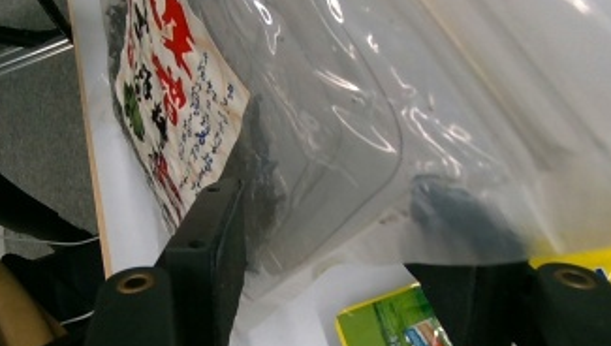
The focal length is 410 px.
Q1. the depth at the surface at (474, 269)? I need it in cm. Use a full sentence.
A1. From the viewpoint of this photo, the surface at (474, 269) is 7.6 cm away.

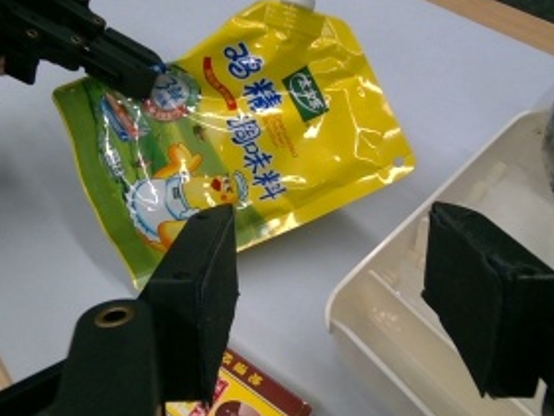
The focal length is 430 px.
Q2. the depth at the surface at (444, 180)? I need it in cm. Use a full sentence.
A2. From the viewpoint of this photo, the surface at (444, 180) is 32.8 cm away.

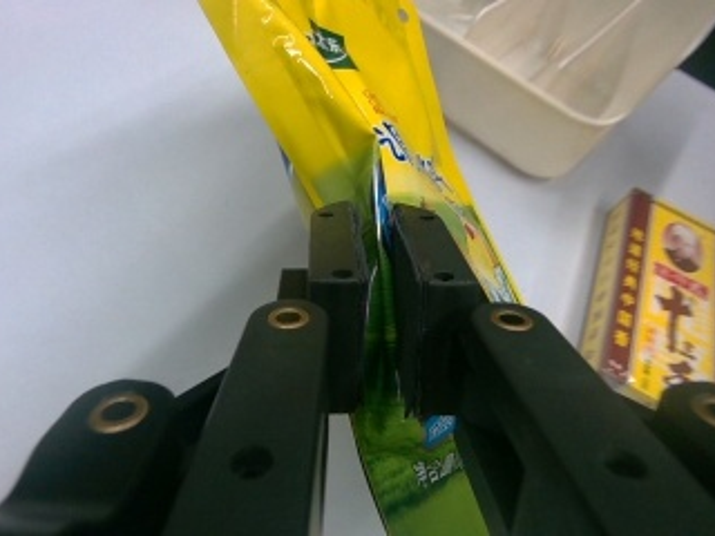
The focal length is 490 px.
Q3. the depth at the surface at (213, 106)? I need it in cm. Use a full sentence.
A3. From the viewpoint of this photo, the surface at (213, 106) is 25.0 cm away.

